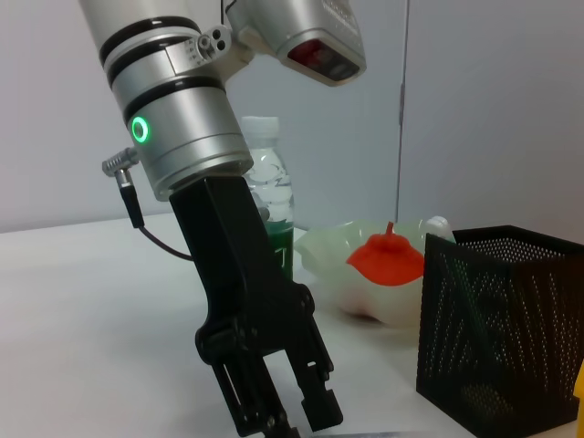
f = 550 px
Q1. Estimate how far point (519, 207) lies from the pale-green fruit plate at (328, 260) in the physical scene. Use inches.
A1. 7.8 in

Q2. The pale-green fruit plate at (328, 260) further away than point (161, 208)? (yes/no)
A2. no

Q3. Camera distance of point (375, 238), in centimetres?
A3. 50.7 cm

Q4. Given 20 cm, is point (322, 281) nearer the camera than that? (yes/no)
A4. no

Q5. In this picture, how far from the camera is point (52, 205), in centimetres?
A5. 85.0 cm

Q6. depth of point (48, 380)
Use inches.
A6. 15.2 in

